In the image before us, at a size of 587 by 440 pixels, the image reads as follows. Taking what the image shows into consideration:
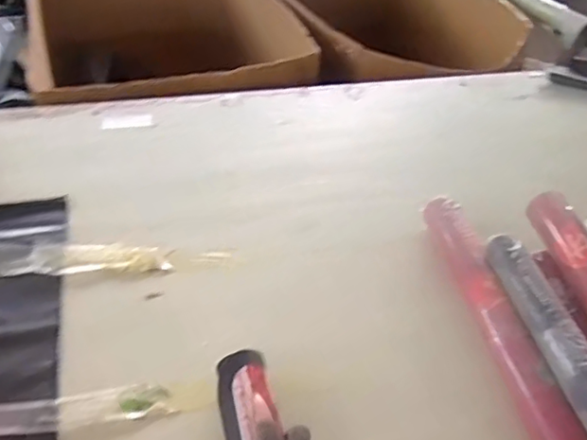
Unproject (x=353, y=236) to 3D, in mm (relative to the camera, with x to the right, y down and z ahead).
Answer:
(93, 25, 913)

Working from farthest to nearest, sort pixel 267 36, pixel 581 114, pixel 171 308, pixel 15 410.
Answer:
pixel 267 36 → pixel 581 114 → pixel 171 308 → pixel 15 410

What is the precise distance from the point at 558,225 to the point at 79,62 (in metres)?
1.74

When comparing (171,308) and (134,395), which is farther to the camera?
(171,308)

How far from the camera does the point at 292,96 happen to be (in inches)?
49.86

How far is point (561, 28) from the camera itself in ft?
5.59

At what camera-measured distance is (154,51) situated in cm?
209.0

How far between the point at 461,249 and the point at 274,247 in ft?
0.90

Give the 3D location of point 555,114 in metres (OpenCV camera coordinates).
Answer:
(0.557, -0.223, 1.260)

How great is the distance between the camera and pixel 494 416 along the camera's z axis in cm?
66.4

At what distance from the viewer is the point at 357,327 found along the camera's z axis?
818mm

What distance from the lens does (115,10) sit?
6.742 ft

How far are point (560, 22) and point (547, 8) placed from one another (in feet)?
0.18

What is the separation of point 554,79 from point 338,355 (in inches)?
35.10

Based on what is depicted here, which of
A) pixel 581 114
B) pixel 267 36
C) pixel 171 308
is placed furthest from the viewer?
pixel 267 36

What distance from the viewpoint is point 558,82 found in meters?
1.31

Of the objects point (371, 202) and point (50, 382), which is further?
point (371, 202)

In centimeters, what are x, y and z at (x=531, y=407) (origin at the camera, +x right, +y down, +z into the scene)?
(26.3, 20.7, 64.0)

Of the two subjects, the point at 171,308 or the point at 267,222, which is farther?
the point at 267,222

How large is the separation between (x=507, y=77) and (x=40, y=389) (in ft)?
3.68

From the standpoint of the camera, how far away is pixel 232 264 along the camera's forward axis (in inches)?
34.53

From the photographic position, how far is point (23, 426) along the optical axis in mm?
652

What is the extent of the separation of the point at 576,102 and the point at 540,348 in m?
0.79
